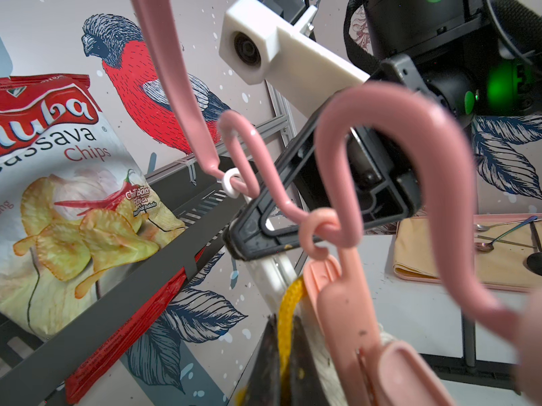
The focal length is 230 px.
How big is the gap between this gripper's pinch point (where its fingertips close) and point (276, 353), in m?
0.021

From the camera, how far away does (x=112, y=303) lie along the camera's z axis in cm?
18.3

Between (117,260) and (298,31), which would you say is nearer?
(298,31)

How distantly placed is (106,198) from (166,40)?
0.182 metres

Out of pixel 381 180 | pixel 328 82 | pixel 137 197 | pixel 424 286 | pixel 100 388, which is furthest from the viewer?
pixel 424 286

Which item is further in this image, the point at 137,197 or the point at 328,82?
the point at 137,197

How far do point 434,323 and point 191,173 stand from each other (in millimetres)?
533

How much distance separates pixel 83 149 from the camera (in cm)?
21.5

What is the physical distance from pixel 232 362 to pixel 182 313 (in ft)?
0.560

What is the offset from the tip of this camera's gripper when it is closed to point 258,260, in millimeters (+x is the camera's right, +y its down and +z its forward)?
(-9, -25, 3)

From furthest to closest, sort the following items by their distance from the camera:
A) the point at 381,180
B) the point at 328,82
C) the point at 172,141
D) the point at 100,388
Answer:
the point at 172,141 > the point at 100,388 > the point at 328,82 > the point at 381,180

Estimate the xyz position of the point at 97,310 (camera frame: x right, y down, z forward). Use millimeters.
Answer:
(-127, 73, 173)

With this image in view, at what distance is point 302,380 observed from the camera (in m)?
0.065

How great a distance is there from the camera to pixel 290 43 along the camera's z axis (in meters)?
0.125

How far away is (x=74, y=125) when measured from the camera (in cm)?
22.0

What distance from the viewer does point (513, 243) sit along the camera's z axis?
1.718 ft

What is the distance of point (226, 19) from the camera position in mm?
123

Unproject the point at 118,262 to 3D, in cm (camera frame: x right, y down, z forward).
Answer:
(-12.9, 4.7, 20.0)

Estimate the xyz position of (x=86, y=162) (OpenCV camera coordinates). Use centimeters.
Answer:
(-16.6, -3.4, 21.2)

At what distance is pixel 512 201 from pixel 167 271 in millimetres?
847

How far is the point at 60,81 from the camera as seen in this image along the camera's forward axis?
0.796ft

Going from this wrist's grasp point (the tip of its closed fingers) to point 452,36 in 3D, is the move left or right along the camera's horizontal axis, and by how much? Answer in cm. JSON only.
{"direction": "right", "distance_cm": 10.8}

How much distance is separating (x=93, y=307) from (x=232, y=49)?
19.2cm

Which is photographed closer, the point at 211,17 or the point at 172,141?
the point at 172,141

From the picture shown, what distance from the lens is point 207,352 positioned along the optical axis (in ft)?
1.545

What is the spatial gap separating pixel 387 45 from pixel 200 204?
0.332 metres

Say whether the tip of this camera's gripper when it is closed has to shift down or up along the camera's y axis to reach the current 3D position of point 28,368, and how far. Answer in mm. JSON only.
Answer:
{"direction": "down", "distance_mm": 44}
